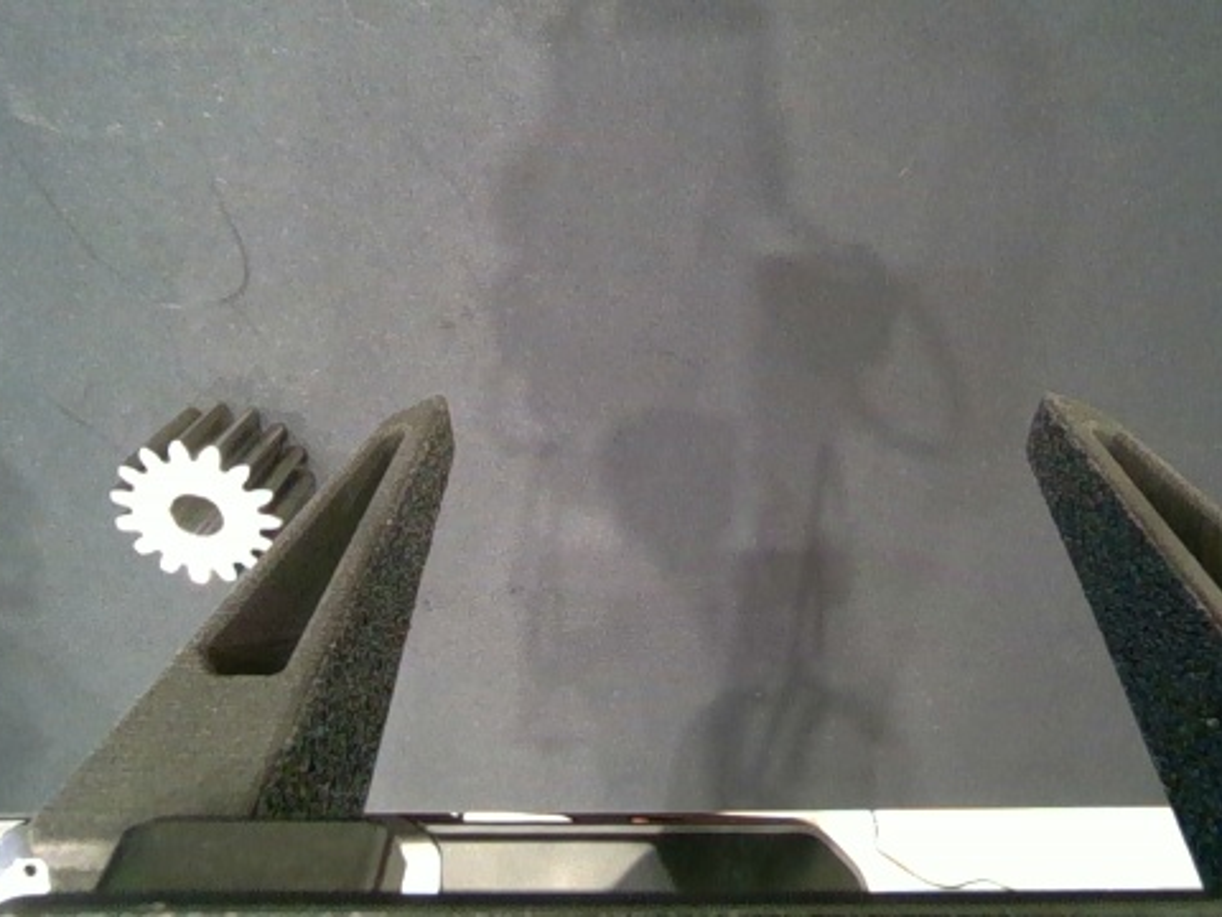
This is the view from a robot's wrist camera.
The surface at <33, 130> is 0.00 metres above the table.
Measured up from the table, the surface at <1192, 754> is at 0.19 metres.
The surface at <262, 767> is 0.20 metres above the table.
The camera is 0.25 metres above the table.
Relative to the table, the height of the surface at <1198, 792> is 0.19 metres.
